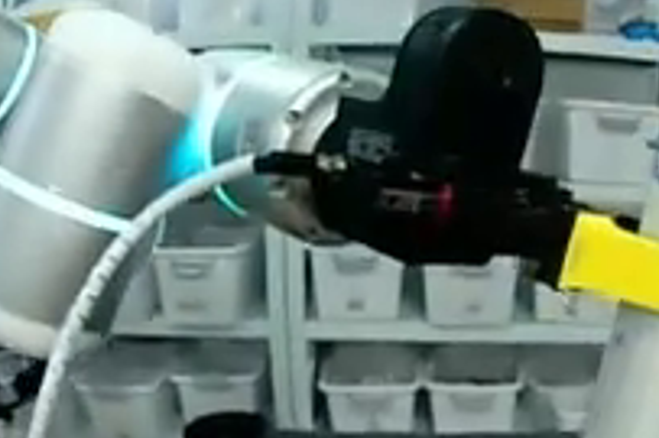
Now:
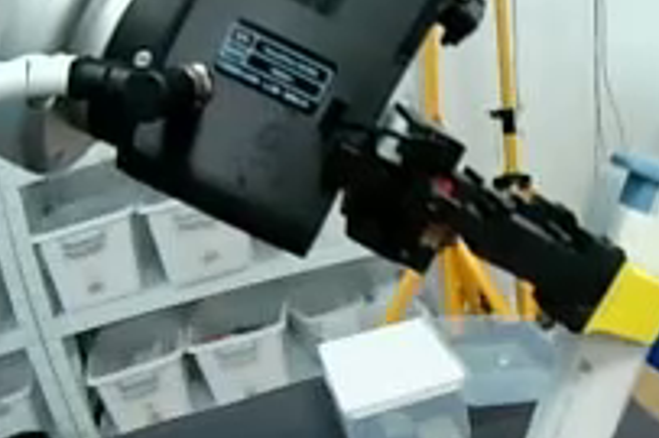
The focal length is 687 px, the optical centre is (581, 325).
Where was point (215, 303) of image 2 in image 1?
[459, 350]
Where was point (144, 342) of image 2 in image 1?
[379, 367]
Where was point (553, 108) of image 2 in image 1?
out of view
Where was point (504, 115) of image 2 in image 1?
out of view
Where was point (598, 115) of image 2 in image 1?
out of view
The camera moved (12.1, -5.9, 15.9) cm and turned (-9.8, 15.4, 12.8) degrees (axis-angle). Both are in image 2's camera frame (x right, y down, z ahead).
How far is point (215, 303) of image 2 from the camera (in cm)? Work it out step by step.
Same point in image 1: (459, 350)
Lens distortion: too large to triangulate
Depth ≈ 188.6 cm
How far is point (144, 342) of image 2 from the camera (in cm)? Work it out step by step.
Same point in image 1: (379, 367)
Lens distortion: too large to triangulate
Depth ≈ 178.8 cm
